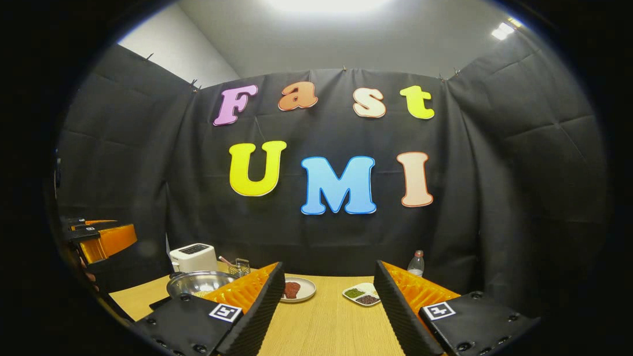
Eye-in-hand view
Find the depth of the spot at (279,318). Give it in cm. 27.5 centimetres from the camera.
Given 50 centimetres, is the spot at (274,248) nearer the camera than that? no
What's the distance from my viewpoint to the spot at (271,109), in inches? 23.6 inches, roughly.
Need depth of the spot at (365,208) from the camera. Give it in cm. 54.6 centimetres.
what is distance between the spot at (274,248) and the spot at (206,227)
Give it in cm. About 31.8 centimetres apart.
